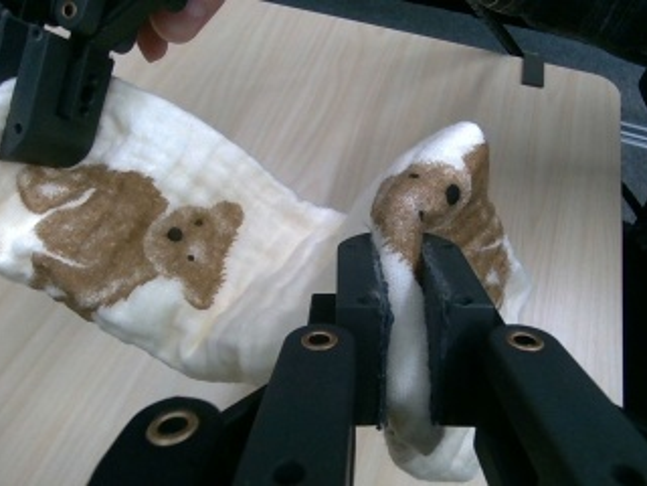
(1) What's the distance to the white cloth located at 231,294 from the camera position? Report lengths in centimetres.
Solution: Approximately 14.5 centimetres.
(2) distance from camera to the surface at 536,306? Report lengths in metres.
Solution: Approximately 0.292 metres.
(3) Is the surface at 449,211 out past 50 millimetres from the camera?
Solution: Yes.
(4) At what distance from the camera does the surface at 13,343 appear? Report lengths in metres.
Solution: Approximately 0.291 metres.
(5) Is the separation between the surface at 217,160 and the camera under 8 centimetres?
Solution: No.
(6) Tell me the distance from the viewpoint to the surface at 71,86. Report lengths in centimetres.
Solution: Approximately 13.8 centimetres.
